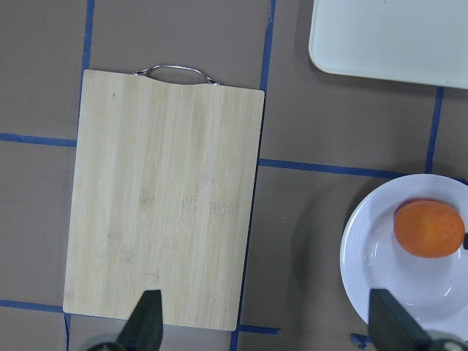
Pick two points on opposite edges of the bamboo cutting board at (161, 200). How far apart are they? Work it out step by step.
Actual size ~ 24.3 cm
Edge pixels: (72, 190), (250, 210)
Apparent size = sqrt((250 - 72)**2 + (210 - 190)**2) = 179 px
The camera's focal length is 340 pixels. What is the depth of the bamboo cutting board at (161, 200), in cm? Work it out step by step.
Depth = focal length * actual size / apparent size = 340 * 24.3 / 179 = 46.2 cm
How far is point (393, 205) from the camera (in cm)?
44.9
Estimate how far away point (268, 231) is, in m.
0.48
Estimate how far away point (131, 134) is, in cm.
45.5
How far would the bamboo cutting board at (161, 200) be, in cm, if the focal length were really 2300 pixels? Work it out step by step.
Depth = focal length * actual size / apparent size = 2300 * 24.3 / 179 = 312.2 cm
